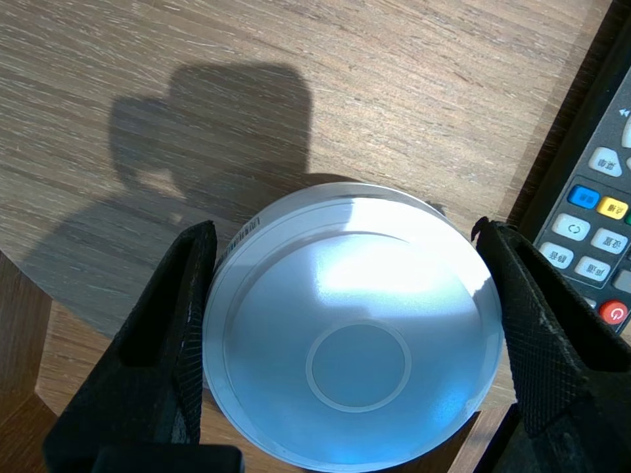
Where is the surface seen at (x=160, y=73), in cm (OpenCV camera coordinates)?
(-6.1, -6.3, 16.2)

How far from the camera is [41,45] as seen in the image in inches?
6.24

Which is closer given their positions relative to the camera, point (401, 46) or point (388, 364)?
point (388, 364)

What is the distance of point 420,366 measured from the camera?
95mm

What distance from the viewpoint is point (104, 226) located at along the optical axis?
0.176 m

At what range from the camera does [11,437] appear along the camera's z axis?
0.814 ft

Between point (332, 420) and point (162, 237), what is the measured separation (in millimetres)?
114

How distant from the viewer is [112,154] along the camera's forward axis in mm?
169

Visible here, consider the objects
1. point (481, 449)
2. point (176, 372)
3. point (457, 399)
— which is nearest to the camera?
point (176, 372)

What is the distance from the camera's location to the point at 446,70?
16.4 centimetres

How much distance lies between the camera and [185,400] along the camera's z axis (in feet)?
0.249

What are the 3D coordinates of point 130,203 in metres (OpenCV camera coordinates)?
(-0.078, -0.014, 0.174)

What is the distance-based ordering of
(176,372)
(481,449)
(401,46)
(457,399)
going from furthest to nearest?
(481,449)
(401,46)
(457,399)
(176,372)

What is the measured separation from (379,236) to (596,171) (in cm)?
11.2

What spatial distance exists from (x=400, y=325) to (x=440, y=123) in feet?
0.340

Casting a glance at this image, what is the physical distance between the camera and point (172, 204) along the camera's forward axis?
17.5 centimetres

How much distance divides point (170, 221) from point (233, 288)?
98 millimetres

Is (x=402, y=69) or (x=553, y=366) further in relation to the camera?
(x=402, y=69)

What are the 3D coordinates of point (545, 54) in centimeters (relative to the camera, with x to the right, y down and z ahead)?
(8.5, -6.8, 16.3)

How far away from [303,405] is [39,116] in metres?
0.154

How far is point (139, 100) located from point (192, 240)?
0.094 meters

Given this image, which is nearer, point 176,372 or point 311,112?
point 176,372

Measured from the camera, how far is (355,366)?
0.308 ft
